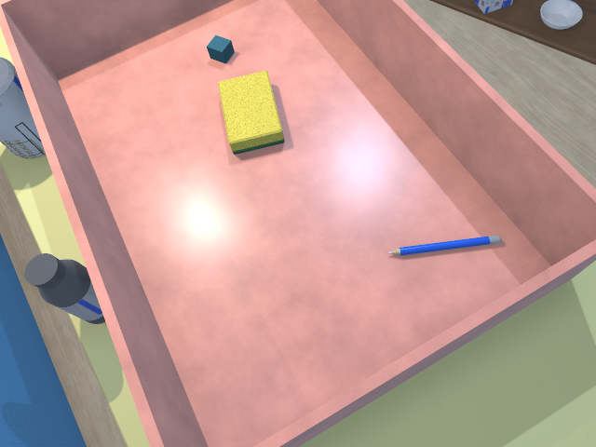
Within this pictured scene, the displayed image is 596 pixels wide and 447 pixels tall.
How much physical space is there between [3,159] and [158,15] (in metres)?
0.293

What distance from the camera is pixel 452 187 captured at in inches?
20.82

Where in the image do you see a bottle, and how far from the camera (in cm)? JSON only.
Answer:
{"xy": [65, 286], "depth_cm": 42.7}

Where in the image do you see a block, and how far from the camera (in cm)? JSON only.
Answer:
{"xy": [220, 49], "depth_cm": 62.9}

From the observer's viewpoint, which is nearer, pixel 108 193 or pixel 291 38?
pixel 108 193

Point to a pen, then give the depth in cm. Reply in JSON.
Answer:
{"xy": [447, 245], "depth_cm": 49.1}

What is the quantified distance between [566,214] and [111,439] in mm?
1009

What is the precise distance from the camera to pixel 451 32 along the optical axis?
1442mm

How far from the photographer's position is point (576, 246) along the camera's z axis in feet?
1.402

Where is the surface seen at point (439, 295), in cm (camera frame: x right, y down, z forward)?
(14.4, 7.4, 47.7)

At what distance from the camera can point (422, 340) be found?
45.9cm

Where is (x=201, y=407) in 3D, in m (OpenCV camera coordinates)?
(-0.093, 0.178, 0.452)

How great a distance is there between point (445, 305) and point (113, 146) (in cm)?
44.7

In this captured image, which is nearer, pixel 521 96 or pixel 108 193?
pixel 108 193

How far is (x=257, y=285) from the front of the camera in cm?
50.1

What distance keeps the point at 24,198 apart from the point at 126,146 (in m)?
0.140

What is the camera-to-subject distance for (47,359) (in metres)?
1.095

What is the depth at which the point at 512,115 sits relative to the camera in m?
0.424

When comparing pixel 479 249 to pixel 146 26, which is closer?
pixel 479 249

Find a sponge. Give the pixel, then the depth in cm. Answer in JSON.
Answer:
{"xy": [250, 113], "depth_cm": 57.2}

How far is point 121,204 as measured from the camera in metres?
0.563
